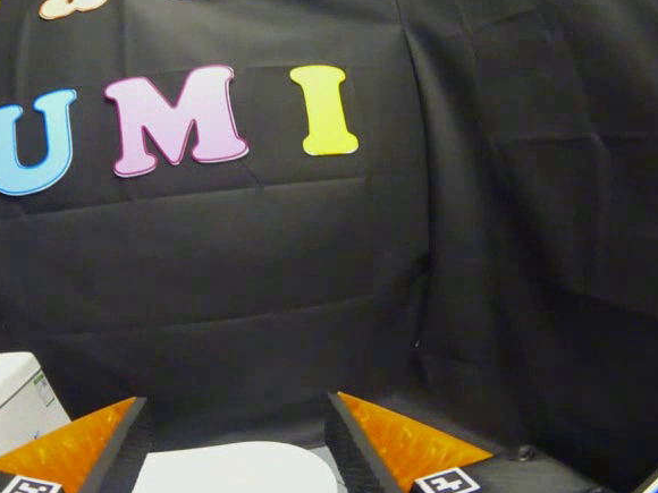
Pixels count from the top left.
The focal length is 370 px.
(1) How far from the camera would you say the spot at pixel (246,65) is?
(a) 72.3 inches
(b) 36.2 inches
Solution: b
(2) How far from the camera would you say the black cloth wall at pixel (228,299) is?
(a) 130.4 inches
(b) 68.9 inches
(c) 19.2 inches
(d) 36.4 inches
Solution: d
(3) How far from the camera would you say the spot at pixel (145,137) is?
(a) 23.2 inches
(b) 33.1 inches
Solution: b
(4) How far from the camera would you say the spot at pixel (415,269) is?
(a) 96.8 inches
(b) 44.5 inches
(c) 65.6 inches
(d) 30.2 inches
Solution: b
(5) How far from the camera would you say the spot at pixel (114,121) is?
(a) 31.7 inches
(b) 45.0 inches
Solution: a
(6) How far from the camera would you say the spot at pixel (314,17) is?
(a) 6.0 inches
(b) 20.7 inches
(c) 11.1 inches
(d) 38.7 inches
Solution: d
